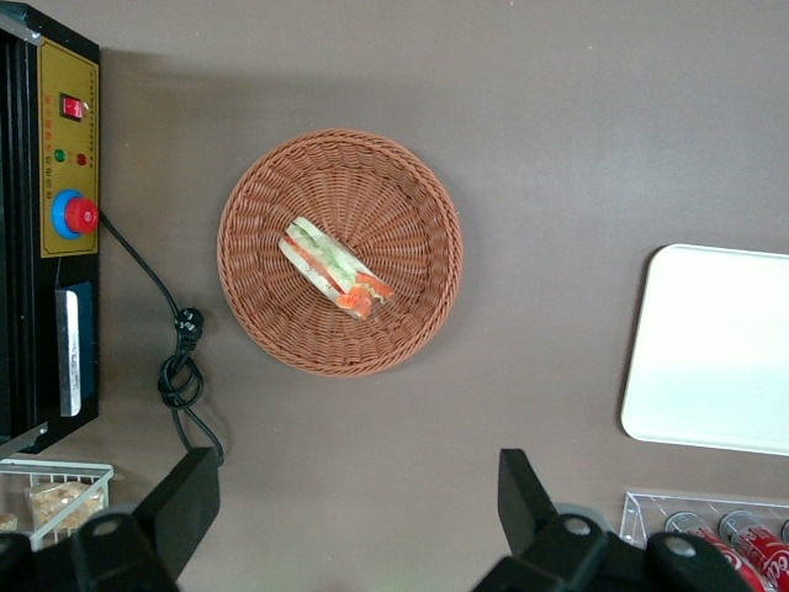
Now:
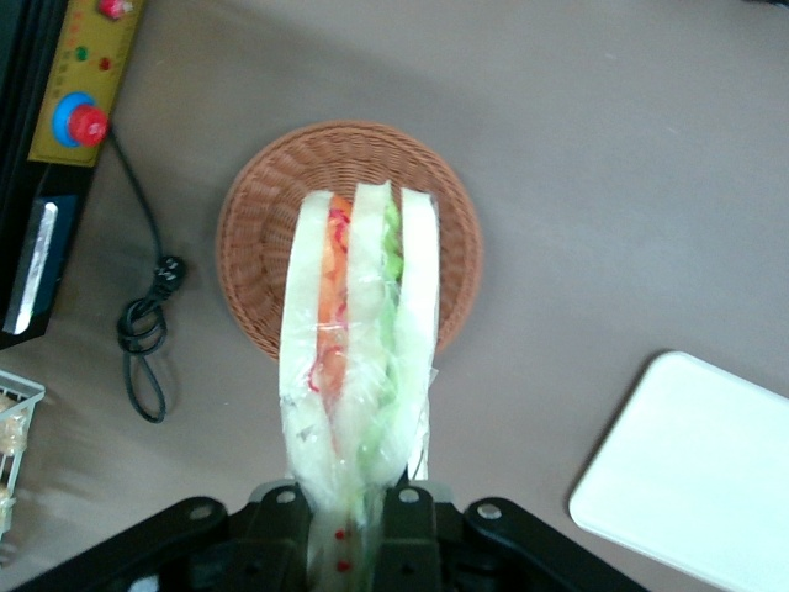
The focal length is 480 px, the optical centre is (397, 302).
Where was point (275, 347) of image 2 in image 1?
[301, 358]
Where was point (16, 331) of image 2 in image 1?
[72, 414]
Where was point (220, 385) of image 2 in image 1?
[264, 413]
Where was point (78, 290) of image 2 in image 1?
[115, 367]
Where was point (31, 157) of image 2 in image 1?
[43, 255]
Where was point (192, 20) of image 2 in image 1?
[143, 98]
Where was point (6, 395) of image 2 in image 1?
[81, 481]
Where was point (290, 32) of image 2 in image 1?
[228, 80]
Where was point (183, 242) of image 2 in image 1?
[192, 294]
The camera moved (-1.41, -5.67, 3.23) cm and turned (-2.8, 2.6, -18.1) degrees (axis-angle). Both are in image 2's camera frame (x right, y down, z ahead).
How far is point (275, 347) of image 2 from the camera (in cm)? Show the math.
In image 1: (301, 358)
Lens distortion: small
Without the rotation = (301, 358) rotated by (2.8, -2.6, 18.1) degrees = (270, 299)
Parallax in y = 299 − 347 = -48 px
Pixels from centre = 299 − 302 = -3 px
Depth = (focal length × move down − pixels from centre × move ahead) / parallax = (480 × (-5.67) − (-3) × 3.23) / (-48) = (-2721.6 − (-9.69)) / (-48) = -2711.91 / (-48) = 56.5 cm
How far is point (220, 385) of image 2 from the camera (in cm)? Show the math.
In image 1: (264, 413)
Lens distortion: small
Without the rotation = (264, 413) rotated by (2.8, -2.6, 18.1) degrees = (217, 340)
Parallax in y = 340 − 385 = -45 px
Pixels from centre = 340 − 302 = 38 px
Depth = (focal length × move down − pixels from centre × move ahead) / parallax = (480 × (-5.67) − 38 × 3.23) / (-45) = (-2721.6 − 122.74) / (-45) = -2844.34 / (-45) = 63.2 cm
